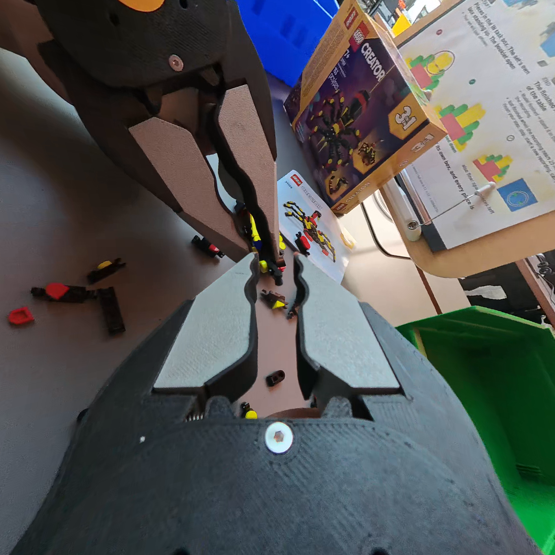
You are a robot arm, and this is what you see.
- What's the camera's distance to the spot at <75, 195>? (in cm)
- 15.5 cm
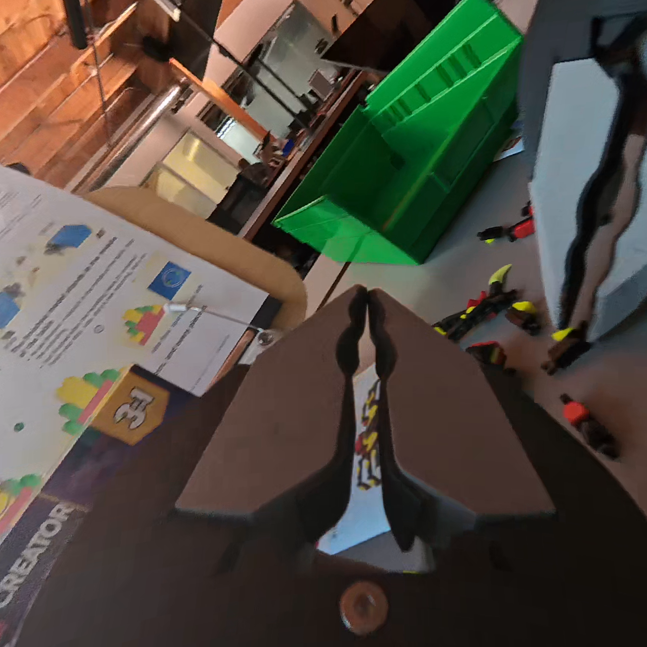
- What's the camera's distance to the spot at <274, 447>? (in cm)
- 7.6 cm
